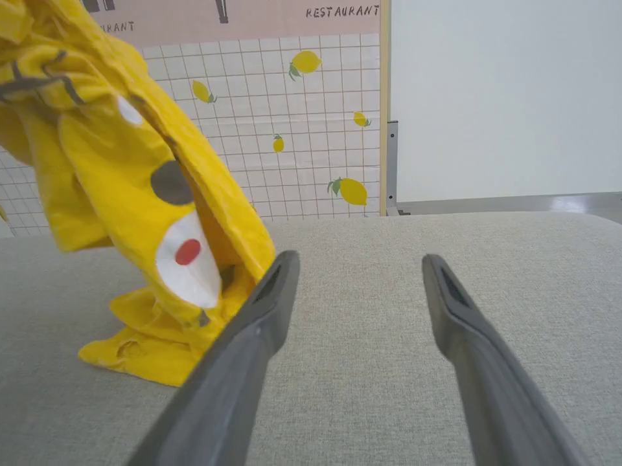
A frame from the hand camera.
Is point x=410, y=153 or is point x=535, y=435 the farther one from the camera?
Answer:
Point x=410, y=153
Find the depth of point x=322, y=41. Answer in millimeters. A rough figure will do.
Answer:
788 mm
Estimate how far point x=483, y=88 lies from point x=592, y=57 in the physical scene. Answer in millimeters. A rough figure will do.
Answer:
341 mm
I'm trying to tell which is farther from the camera, point x=358, y=204 or point x=250, y=308.
Answer:
Point x=358, y=204
Estimate the distance that separates point x=322, y=41 and point x=250, y=308. Answer in millimeters. A rough figure will do.
Answer:
862 mm
What's the z-distance of point x=592, y=57 from the camera in millimeters? A rough figure will do.
Answer:
853 mm
